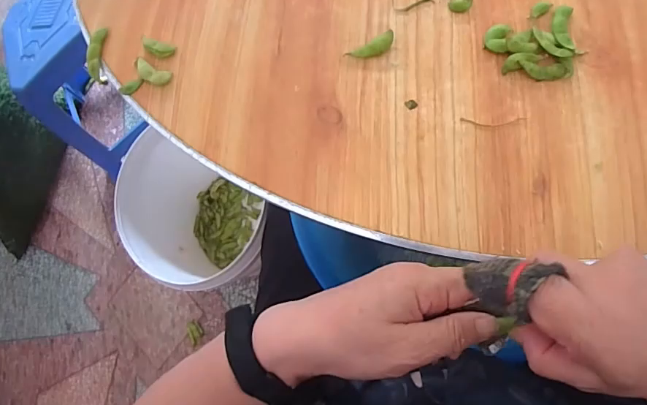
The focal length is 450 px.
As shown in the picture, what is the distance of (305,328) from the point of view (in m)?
0.237

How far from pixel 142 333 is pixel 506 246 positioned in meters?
1.086

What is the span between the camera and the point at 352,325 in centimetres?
23.0

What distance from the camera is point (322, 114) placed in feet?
1.068

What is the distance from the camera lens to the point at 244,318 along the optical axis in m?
0.259

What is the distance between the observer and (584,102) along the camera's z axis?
302mm

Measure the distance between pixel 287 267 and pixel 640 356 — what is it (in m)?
0.447

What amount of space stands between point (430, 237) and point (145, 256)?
625 millimetres

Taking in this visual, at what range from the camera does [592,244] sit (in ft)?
0.933

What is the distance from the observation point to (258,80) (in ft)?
1.106

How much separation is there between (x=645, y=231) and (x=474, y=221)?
5.58 inches

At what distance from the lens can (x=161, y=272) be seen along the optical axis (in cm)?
77.0

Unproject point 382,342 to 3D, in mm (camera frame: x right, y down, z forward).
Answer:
(29, 73, 226)

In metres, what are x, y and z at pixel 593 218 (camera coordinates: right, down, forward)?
(0.198, 0.011, 0.288)

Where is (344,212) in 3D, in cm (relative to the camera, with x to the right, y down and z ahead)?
(1.5, 0.7, 31.2)

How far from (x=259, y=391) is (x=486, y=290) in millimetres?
147

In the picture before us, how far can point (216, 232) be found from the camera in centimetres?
108.3
